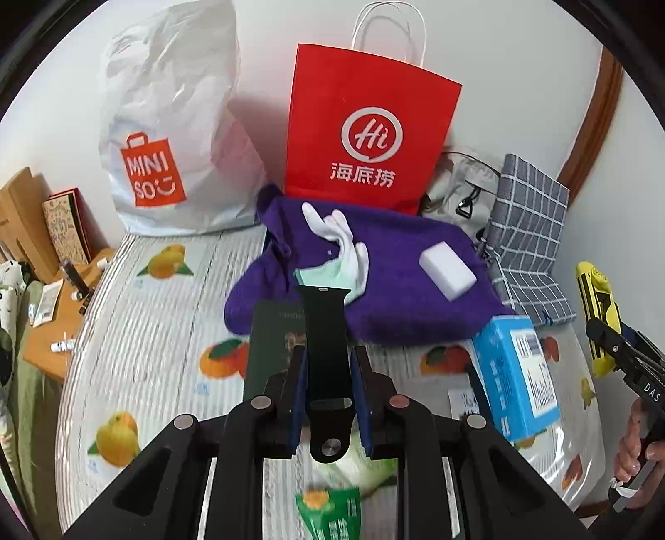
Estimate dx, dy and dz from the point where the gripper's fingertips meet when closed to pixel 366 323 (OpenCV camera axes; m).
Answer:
(0.039, 0.002, 0.132)

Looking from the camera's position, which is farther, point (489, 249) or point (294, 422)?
point (489, 249)

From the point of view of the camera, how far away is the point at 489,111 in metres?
0.347

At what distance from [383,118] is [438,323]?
273mm

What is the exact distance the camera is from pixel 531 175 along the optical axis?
0.307 meters

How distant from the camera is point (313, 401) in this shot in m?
0.108

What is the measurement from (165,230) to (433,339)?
1.320 ft

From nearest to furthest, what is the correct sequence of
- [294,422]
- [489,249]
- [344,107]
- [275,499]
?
1. [294,422]
2. [275,499]
3. [344,107]
4. [489,249]

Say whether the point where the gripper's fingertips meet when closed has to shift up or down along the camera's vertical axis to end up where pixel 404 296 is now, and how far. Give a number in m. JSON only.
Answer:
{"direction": "up", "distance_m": 0.024}

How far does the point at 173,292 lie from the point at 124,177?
0.172 m

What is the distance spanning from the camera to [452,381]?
267 millimetres

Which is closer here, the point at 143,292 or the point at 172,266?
the point at 143,292

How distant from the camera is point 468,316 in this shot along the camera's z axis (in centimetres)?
29.9

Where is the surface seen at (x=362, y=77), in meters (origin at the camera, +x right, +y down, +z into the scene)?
(0.042, -0.262, 0.234)

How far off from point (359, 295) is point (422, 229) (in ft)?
0.640

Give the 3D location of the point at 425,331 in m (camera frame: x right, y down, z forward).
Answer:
(0.111, 0.049, 0.276)

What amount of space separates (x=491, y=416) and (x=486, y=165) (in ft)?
1.268

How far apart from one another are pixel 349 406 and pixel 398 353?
189mm

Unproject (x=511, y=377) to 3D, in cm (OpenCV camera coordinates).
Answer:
(20.8, 10.2, 22.3)

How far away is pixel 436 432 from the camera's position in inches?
2.43

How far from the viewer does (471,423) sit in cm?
6.4

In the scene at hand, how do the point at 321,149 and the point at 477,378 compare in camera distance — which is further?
the point at 321,149

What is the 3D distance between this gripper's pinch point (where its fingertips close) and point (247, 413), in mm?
65

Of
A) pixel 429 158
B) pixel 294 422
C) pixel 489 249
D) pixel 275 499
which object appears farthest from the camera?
pixel 489 249

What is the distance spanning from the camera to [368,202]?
0.389 metres

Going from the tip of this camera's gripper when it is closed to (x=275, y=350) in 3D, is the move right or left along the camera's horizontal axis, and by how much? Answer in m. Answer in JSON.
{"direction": "left", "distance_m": 0.043}

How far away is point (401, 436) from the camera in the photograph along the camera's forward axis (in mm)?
67
